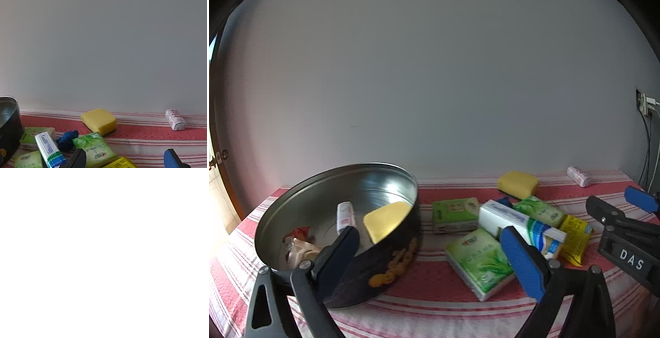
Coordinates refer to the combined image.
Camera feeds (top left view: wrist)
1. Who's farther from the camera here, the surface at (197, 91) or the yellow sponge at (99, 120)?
the surface at (197, 91)
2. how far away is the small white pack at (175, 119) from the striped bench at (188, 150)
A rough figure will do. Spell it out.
eight centimetres
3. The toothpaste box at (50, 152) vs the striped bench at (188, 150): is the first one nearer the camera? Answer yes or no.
yes
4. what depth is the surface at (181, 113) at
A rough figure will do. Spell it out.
thirty-seven centimetres
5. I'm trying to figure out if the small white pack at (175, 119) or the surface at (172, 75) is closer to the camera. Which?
the small white pack at (175, 119)
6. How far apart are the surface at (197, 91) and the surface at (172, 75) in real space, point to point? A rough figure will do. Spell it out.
eleven centimetres
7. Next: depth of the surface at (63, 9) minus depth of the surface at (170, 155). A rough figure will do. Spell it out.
twenty-three centimetres
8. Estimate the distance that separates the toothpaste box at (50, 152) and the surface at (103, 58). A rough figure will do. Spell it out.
twenty-six centimetres
